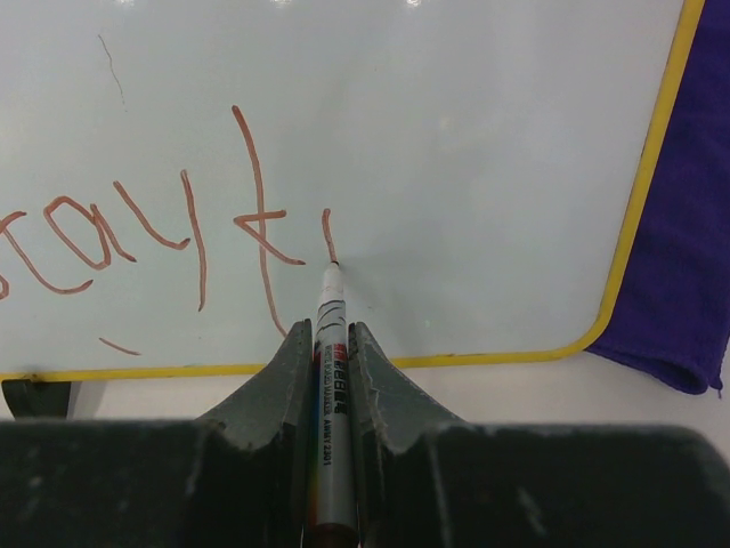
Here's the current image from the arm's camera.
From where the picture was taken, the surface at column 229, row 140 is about 19 cm away.
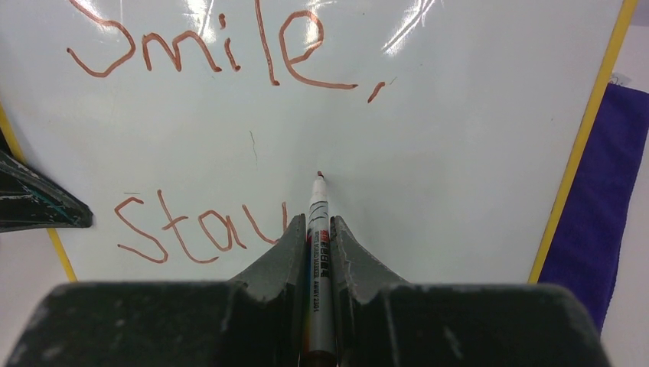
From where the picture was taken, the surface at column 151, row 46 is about 19 cm away.
